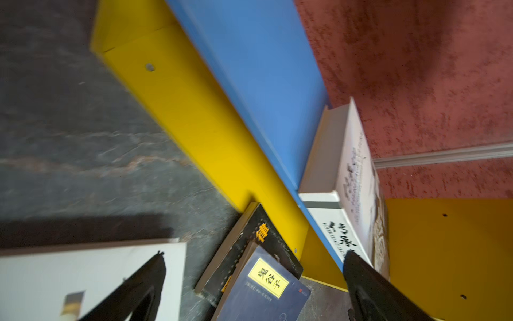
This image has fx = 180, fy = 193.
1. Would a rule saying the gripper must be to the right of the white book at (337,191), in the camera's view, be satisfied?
No.
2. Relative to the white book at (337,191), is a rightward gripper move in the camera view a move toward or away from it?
Toward.
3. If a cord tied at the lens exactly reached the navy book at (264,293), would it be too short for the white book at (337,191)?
No.
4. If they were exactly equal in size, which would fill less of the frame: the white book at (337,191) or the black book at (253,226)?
The black book.
